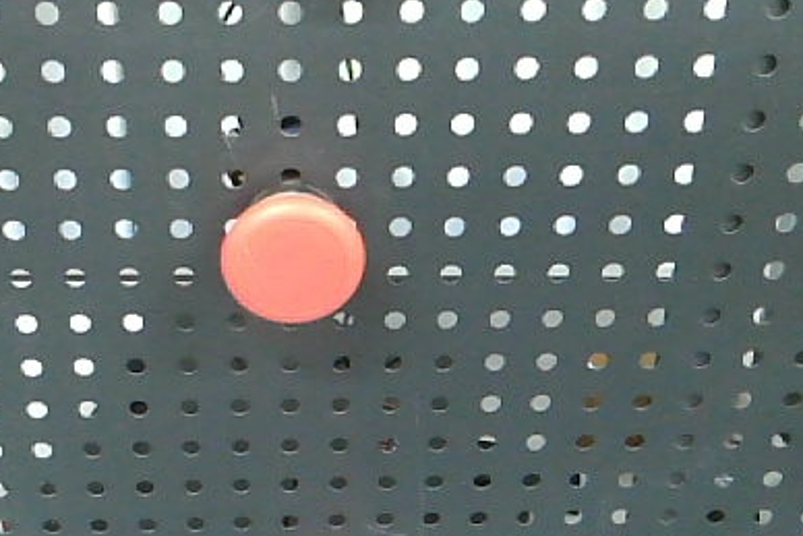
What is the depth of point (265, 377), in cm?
31.6
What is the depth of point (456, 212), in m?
0.290
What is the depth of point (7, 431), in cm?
32.2
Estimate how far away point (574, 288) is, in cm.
30.3
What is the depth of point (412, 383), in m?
0.316
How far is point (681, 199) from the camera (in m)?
0.293
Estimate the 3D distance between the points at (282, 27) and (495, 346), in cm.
11.8
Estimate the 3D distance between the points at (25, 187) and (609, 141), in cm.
16.3
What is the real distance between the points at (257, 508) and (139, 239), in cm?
10.5
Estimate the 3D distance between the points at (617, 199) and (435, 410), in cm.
8.6
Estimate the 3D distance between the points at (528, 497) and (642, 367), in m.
0.060
